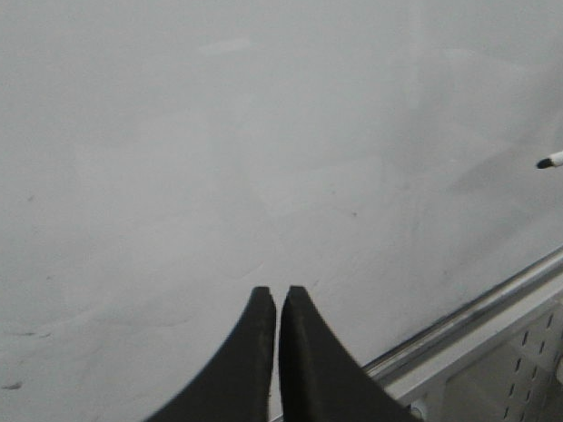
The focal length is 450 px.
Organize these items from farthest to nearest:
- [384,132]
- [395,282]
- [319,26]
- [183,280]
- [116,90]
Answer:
[395,282] → [384,132] → [183,280] → [319,26] → [116,90]

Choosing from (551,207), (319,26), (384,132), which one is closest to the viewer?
(319,26)

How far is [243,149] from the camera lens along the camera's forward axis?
0.628ft

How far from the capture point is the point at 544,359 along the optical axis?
52.2 centimetres

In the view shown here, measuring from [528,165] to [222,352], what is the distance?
0.978 feet

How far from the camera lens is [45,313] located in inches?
7.11

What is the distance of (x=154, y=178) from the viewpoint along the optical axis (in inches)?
7.02

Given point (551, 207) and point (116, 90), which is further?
point (551, 207)

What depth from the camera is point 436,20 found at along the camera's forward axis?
0.700 feet

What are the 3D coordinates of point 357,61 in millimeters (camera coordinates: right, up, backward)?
(34, 68, -201)

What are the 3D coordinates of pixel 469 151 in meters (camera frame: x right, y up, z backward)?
(0.113, 0.036, -0.270)

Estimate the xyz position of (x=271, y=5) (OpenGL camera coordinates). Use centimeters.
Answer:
(-0.4, 8.0, -17.3)

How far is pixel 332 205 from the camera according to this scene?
23.2 cm

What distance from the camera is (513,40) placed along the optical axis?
0.247m

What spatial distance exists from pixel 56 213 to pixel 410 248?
0.666 ft

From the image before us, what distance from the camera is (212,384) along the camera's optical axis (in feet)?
0.237

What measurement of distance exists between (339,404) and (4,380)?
171 mm

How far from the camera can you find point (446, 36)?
0.221 meters

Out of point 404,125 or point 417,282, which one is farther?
point 417,282

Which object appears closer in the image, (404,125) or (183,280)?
(183,280)

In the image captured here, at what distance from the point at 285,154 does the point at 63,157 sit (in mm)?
91

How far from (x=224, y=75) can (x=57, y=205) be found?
0.079 meters

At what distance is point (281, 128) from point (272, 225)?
4.9 centimetres
